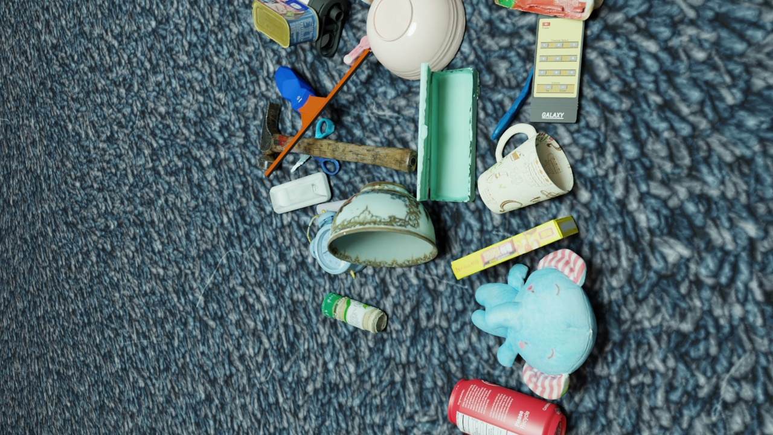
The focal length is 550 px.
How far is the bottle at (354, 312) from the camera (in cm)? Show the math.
Endpoints: (322, 301), (386, 324)
True size ~ 11.0 cm
Apparent size = sqrt((386 - 322)**2 + (324 - 301)**2) = 68 px
Distance = focal length * true size / apparent size = 550 * 11.0 / 68 = 89.0 cm
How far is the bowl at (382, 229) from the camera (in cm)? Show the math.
Endpoints: (327, 241), (436, 241)
True size ~ 15.6 cm
Apparent size = 436 - 327 = 109 px
Distance = focal length * true size / apparent size = 550 * 15.6 / 109 = 78.7 cm
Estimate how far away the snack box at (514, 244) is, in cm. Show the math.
Endpoints: (452, 271), (575, 222)
True size ~ 17.1 cm
Apparent size = sqrt((575 - 452)**2 + (271 - 222)**2) = 132 px
Distance = focal length * true size / apparent size = 550 * 17.1 / 132 = 71.2 cm
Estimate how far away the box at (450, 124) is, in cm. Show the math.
Endpoints: (449, 69), (445, 201)
True size ~ 18.1 cm
Apparent size = sqrt((449 - 445)**2 + (201 - 69)**2) = 132 px
Distance = focal length * true size / apparent size = 550 * 18.1 / 132 = 75.4 cm
